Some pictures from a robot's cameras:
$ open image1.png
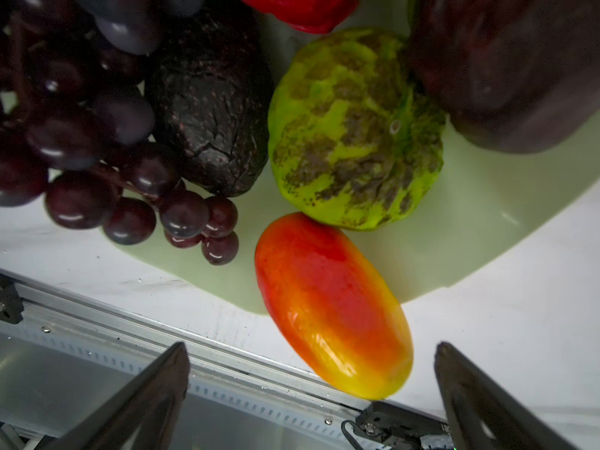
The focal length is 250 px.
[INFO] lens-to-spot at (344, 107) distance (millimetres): 75
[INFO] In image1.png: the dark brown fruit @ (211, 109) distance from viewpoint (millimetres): 92
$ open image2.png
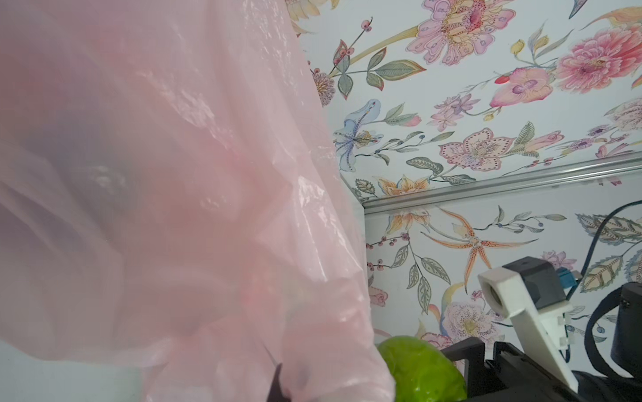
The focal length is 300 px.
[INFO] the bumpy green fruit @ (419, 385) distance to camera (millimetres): 244
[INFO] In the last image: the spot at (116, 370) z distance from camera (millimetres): 194
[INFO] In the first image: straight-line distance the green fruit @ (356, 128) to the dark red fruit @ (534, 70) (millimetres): 42
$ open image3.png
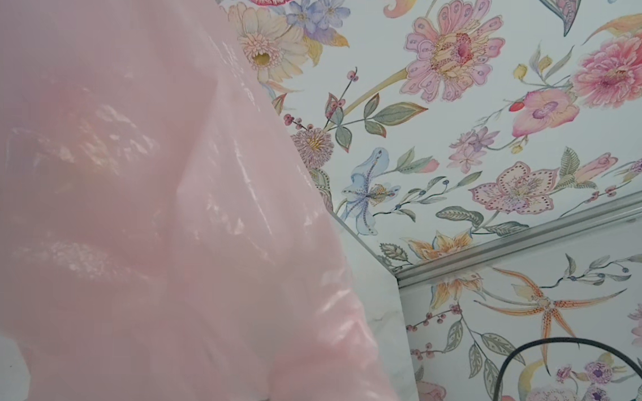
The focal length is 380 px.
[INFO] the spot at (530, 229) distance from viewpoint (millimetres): 877
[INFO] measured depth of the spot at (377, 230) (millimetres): 871
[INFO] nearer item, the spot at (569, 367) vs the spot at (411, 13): spot at (411, 13)
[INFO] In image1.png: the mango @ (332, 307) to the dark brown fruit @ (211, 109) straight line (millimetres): 79
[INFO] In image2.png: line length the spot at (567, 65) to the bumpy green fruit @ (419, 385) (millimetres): 569
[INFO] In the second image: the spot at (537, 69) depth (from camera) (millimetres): 553
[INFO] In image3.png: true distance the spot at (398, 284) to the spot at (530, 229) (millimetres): 316
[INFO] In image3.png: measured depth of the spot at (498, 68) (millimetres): 593
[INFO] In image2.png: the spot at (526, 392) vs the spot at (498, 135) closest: spot at (526, 392)
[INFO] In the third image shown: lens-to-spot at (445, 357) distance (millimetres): 859
